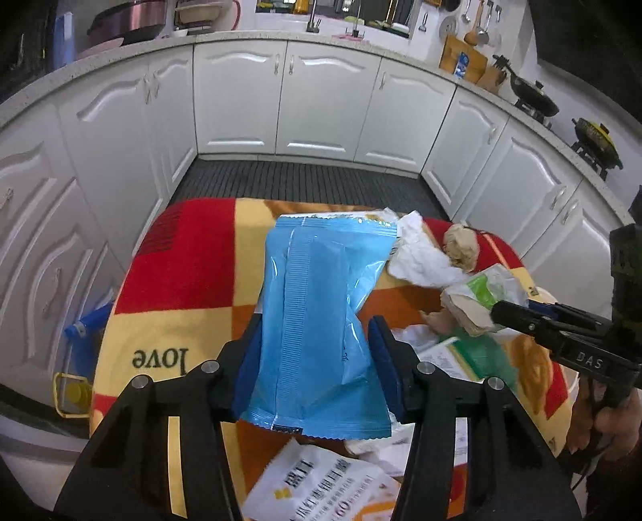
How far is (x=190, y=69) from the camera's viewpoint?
2.513 feet

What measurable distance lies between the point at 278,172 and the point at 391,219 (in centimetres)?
111.6

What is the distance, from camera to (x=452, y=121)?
1038 millimetres

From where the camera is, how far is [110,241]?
1.643ft

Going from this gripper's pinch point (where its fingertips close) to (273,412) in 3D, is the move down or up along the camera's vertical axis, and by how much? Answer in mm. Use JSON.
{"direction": "down", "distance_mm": 30}

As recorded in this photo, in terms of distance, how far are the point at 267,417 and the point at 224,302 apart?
0.441ft

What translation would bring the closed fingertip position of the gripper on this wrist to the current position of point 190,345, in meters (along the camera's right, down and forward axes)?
(-0.104, 0.033, 0.047)

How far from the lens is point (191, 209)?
274mm

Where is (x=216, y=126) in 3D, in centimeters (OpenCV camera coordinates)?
(-52.4, -72.2, 107.8)

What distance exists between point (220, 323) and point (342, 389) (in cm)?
13.5

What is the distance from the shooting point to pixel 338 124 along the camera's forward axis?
3.777 ft

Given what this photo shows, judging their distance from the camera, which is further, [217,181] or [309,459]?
[217,181]

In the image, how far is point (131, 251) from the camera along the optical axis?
629 millimetres

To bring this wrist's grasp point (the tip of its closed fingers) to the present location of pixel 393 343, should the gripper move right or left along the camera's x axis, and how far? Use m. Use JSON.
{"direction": "right", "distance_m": 0.032}

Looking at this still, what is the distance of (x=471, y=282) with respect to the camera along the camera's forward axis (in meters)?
0.179

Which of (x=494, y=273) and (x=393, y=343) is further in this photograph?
(x=494, y=273)

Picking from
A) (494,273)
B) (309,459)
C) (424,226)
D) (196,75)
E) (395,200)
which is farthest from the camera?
(395,200)

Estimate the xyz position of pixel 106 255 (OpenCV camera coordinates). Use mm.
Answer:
(-560, -21, 480)

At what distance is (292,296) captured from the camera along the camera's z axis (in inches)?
4.43

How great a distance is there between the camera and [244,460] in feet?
0.426

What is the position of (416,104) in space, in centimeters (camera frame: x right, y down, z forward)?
(53.6, -85.4, 104.6)

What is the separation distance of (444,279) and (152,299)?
0.298 m

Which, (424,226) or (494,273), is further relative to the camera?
(424,226)

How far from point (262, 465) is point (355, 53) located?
134.2 centimetres

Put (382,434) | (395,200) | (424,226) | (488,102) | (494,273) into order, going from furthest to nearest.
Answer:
1. (395,200)
2. (488,102)
3. (424,226)
4. (494,273)
5. (382,434)

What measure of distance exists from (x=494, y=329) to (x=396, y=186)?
1332 mm

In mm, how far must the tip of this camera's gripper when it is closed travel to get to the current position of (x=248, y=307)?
98
